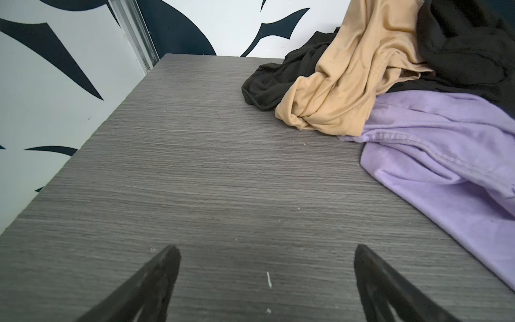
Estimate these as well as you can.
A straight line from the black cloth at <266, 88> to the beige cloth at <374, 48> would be 14.5 cm long.
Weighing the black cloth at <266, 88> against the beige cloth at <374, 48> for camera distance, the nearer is the beige cloth.
